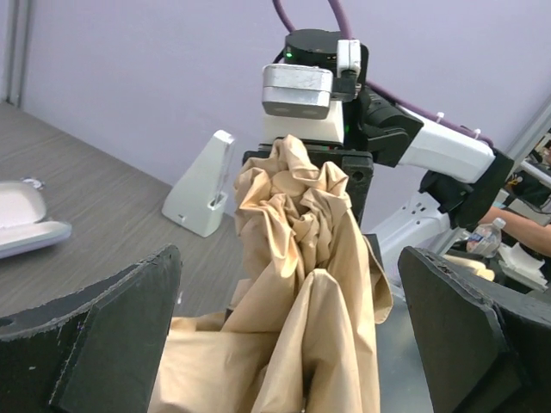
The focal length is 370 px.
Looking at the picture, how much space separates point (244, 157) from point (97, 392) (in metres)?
0.184

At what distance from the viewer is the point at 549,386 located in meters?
0.061

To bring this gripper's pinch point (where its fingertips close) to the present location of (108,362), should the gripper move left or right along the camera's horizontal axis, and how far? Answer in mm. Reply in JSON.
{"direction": "left", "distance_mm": 49}

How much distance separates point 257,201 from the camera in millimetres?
223

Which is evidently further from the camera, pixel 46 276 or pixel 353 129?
pixel 46 276

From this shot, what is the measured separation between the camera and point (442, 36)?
0.657 metres

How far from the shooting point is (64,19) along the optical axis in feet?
2.612

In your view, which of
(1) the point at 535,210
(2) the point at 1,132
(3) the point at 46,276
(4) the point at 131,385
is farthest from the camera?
(1) the point at 535,210

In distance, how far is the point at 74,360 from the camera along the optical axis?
7.9 centimetres

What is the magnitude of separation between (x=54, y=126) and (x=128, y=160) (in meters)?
0.163

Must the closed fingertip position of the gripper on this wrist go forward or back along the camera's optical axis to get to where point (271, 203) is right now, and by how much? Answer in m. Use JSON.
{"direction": "forward", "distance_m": 0.065}

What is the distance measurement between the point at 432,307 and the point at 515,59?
727mm

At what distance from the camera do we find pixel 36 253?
572mm

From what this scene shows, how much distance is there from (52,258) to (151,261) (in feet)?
1.766

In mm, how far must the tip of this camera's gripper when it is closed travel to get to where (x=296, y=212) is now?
63

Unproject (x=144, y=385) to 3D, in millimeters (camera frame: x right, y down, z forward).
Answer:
(-39, 53, 113)

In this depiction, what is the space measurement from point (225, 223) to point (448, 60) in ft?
1.815

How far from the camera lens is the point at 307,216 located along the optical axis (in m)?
0.203

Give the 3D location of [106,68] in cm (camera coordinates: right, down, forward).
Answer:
(-36.0, -29.6, 82.1)

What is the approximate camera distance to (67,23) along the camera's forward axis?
79.8cm

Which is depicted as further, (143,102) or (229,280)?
(143,102)

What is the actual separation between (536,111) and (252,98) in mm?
560

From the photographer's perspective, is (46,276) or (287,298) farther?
(46,276)

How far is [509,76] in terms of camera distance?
658 millimetres

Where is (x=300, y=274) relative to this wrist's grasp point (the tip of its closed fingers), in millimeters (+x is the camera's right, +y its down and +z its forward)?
(4, 17, 46)

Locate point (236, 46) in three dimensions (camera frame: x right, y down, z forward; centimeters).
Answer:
(-7.6, -31.8, 74.3)

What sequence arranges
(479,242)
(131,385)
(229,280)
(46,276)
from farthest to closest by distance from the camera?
(479,242) → (229,280) → (46,276) → (131,385)
